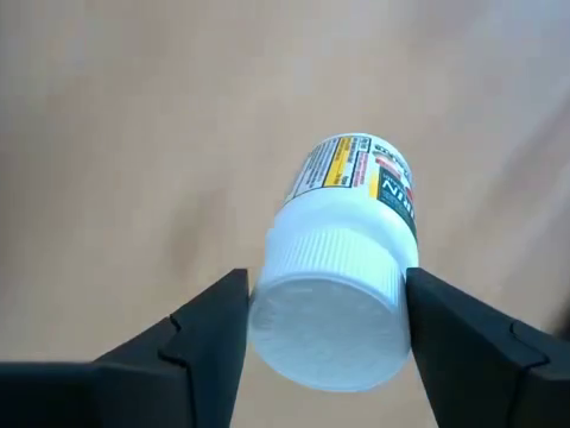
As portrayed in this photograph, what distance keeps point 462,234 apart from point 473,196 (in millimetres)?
28

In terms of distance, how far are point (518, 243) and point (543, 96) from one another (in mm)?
108

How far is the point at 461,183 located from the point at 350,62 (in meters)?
0.11

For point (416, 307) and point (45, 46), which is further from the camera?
point (45, 46)

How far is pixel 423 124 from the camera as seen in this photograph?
0.27 metres

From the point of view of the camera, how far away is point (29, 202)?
236 mm

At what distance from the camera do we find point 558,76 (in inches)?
11.03

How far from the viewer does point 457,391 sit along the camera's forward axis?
0.07 meters

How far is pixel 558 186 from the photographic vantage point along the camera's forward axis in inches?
10.73

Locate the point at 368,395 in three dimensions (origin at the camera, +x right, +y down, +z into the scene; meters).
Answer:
(0.054, 0.116, 0.245)

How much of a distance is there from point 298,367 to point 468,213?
0.668 feet

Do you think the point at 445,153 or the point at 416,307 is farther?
the point at 445,153

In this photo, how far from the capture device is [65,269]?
0.23 m

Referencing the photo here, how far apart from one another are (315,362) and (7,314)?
21.7 centimetres

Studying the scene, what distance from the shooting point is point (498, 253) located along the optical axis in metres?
0.26

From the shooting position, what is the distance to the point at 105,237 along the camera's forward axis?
23.8cm

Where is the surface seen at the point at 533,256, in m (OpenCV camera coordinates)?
(0.171, 0.029, 0.266)

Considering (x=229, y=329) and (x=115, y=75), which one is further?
(x=115, y=75)

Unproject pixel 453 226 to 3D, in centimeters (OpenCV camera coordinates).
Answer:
(11.4, 0.9, 26.2)

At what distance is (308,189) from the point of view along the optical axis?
12.3cm

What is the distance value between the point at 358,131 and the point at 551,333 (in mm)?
190
